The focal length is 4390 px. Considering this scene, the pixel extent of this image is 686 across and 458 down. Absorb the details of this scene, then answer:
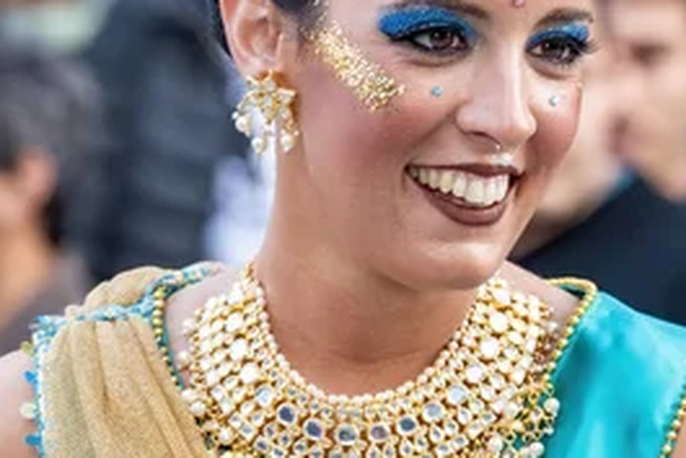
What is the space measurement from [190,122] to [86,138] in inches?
8.0

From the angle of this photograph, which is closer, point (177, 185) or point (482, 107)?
point (482, 107)

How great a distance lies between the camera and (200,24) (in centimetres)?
783

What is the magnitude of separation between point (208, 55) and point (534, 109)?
4.02 m

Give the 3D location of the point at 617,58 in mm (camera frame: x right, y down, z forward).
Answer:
(446, -278, 7124)

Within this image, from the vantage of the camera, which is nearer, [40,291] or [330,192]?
[330,192]

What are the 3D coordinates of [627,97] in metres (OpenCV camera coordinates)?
(0.47, -0.22, 7.20)

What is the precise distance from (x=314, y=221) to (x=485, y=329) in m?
0.20

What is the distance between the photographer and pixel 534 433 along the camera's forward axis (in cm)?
412

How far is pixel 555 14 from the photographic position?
3.94m

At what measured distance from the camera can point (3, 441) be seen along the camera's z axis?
13.7ft

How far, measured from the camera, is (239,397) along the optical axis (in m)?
4.20

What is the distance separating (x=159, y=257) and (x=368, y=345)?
3.58 metres

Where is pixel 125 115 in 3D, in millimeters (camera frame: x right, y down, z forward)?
(-397, -208, 8020)

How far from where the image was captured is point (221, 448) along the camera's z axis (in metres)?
4.18

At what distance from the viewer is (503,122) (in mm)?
3860

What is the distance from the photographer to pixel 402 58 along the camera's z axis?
12.8ft

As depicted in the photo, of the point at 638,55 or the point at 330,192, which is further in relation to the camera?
the point at 638,55

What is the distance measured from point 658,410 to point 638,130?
11.0ft

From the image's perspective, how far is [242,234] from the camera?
25.2 ft

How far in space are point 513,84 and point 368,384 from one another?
0.42 metres
